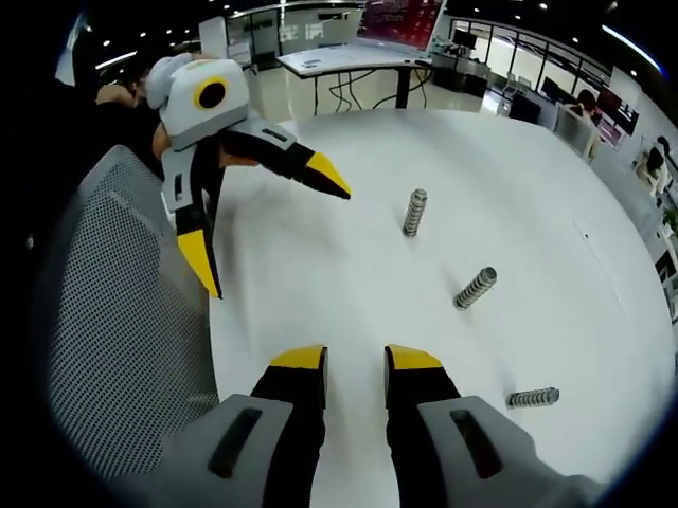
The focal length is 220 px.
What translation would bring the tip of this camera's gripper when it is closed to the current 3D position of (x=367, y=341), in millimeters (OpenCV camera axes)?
(12, 13, 47)

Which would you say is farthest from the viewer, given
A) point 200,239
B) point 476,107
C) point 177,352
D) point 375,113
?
point 476,107

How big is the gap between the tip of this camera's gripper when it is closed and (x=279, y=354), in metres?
0.08

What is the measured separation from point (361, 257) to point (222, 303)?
0.15 m

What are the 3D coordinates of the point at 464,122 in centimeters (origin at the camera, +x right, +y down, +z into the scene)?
(30.4, -33.3, 46.0)

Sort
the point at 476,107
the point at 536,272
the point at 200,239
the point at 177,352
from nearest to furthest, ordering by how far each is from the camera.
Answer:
the point at 200,239, the point at 177,352, the point at 536,272, the point at 476,107

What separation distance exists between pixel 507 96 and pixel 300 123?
17.453 feet

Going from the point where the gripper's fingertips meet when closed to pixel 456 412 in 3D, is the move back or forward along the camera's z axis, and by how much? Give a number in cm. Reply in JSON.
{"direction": "back", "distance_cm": 7.6}

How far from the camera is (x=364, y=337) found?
0.574ft

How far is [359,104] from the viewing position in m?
2.34

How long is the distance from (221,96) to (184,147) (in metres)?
0.05

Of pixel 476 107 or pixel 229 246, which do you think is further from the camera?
pixel 476 107

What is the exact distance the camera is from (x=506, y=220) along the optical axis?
0.25 m

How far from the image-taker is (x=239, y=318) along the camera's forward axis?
0.18 meters

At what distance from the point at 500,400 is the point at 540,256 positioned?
194mm

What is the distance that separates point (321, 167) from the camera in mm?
180

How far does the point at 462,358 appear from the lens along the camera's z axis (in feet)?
0.52

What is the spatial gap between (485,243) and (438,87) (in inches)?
187.07

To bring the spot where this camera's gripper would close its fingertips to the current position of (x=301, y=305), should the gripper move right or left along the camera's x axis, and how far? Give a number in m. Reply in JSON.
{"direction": "left", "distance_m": 0.045}

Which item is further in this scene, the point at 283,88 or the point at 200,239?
the point at 283,88

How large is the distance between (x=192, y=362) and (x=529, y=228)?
455mm

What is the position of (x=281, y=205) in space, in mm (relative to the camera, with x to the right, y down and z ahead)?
(-83, -55, 267)

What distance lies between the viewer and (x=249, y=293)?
19.8cm

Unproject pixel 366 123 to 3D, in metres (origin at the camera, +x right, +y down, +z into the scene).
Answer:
(0.038, -0.265, 0.417)

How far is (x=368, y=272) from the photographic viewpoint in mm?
211

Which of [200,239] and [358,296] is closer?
[200,239]

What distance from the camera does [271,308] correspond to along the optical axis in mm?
190
